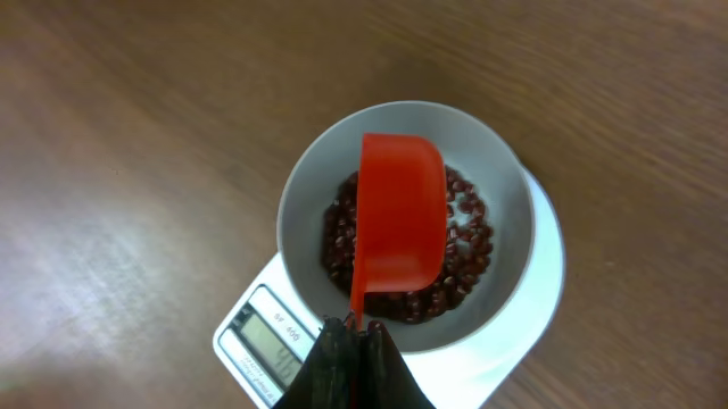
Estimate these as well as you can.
Prompt: Which sits in front relative to the camera, the spot at (559, 364) or the spot at (314, 359)?
Response: the spot at (314, 359)

Prompt: Say the depth of the spot at (178, 119).
Response: 33.5cm

Prompt: Give the depth of the spot at (387, 351) relative to the camera.
Response: 7.3cm

Prompt: How far off is the spot at (231, 370) from whoever took this picture?
Response: 24.9cm

Prompt: How far is the spot at (94, 283) from where the picture was taken?
Response: 31.4cm

Prompt: In this picture, how far from the camera is the spot at (174, 268)?
Response: 29.7cm

